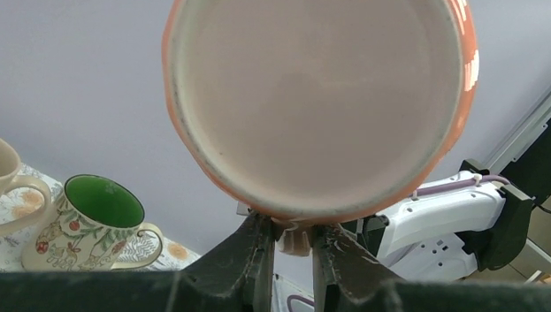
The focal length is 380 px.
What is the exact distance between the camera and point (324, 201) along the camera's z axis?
10.8 centimetres

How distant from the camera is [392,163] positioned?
4.08 inches

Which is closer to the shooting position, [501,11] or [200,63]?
[200,63]

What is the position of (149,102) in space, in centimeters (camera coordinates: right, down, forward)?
(-21.8, -9.4, 67.8)

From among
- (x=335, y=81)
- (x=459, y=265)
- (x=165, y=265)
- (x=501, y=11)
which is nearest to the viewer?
(x=335, y=81)

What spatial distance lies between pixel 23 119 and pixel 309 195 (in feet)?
2.337

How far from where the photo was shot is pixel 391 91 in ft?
0.330

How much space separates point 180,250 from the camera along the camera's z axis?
69.2 centimetres

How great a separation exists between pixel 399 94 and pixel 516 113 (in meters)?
0.839

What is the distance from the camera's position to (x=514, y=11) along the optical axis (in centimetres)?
69.9

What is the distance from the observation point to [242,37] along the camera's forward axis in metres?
0.104

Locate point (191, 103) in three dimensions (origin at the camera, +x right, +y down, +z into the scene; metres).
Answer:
(-0.023, -0.015, 0.108)

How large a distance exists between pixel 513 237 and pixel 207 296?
0.511 meters

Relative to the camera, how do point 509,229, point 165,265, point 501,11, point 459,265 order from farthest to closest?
1. point 501,11
2. point 165,265
3. point 459,265
4. point 509,229

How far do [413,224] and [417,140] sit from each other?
318 millimetres

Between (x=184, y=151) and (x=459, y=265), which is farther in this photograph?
(x=184, y=151)

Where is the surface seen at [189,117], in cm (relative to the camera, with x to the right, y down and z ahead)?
(-2.4, -1.1, 10.9)

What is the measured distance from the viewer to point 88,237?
0.443 metres

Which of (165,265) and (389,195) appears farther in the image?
(165,265)

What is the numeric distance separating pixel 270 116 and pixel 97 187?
18.35 inches

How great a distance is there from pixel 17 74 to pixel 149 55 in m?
0.216

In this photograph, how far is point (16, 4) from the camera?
2.018ft

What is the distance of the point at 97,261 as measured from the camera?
0.466 m
